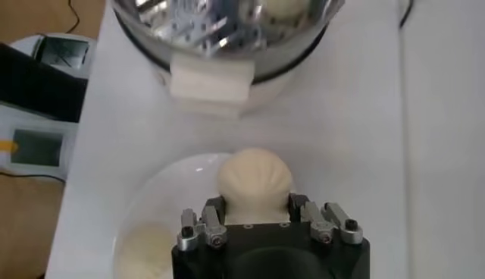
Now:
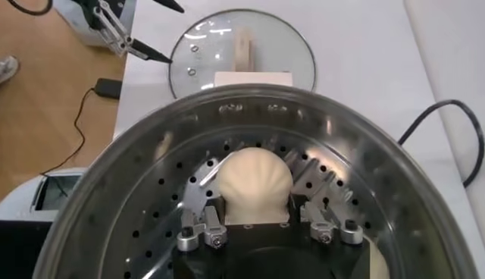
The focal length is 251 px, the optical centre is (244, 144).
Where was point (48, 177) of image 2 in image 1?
[45, 37]
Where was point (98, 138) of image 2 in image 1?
[93, 20]
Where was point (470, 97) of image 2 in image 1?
out of view
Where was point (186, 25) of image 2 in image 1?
out of view
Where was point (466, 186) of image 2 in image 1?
[401, 26]
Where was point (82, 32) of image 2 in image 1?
out of view
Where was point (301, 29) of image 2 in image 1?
out of view
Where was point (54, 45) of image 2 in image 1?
out of view
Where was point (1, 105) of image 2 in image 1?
out of view
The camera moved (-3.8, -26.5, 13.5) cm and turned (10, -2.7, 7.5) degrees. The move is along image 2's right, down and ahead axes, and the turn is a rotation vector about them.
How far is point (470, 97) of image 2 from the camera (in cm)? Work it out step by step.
In image 1: out of view, so can't triangulate
Depth by eye ≈ 39.5 cm
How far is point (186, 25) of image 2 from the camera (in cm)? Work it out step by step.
In image 1: out of view, so can't triangulate
Depth by eye ≈ 50.7 cm
